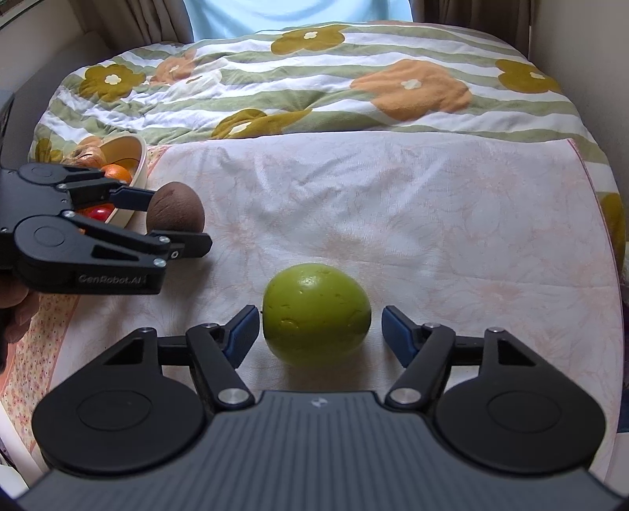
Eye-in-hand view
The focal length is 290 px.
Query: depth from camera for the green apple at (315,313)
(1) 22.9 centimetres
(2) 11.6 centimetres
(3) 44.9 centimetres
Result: (2)
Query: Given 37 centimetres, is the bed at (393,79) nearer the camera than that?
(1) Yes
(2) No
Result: (2)
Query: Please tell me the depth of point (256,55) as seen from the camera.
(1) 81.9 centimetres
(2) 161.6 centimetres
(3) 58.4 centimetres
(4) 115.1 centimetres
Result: (1)
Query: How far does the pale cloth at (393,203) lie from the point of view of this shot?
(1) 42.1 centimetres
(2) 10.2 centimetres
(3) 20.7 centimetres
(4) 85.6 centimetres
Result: (3)
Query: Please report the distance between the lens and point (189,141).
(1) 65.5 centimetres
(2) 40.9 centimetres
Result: (1)
